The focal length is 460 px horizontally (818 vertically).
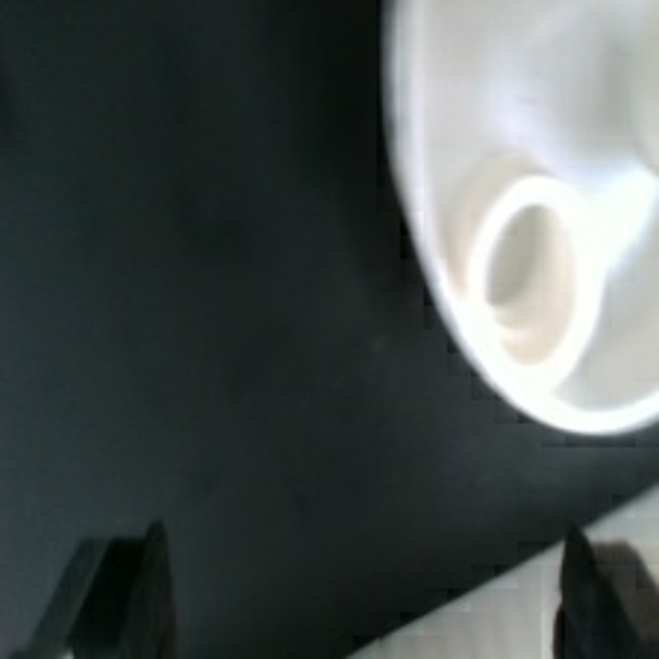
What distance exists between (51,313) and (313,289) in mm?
87

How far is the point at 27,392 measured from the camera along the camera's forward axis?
16.1cm

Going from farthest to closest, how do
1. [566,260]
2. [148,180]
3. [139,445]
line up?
[139,445]
[148,180]
[566,260]

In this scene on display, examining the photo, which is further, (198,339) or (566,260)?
(198,339)

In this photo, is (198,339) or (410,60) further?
(198,339)

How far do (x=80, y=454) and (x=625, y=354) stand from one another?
17.8cm

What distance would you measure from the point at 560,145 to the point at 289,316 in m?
0.088

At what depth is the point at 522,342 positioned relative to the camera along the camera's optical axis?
12.7 cm

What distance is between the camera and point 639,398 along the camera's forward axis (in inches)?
5.02

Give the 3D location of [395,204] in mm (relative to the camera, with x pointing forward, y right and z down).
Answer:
(148, 20, -22)

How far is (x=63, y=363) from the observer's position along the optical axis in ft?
0.522

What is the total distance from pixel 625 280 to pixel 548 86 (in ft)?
0.137

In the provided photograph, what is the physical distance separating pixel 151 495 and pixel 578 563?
0.142 m

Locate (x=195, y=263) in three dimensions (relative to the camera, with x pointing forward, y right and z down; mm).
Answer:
(152, -45, -11)

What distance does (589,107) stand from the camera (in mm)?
136

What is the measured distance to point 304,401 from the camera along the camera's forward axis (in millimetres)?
163

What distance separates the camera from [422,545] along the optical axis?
176mm

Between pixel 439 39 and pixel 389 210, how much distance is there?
0.033 meters

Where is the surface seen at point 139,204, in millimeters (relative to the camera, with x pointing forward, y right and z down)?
(148, -62, -21)

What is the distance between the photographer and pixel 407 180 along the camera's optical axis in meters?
0.146

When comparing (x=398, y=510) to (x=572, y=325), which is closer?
(x=572, y=325)

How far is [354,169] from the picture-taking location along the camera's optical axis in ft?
0.478

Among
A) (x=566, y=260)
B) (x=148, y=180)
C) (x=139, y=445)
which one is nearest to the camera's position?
(x=566, y=260)
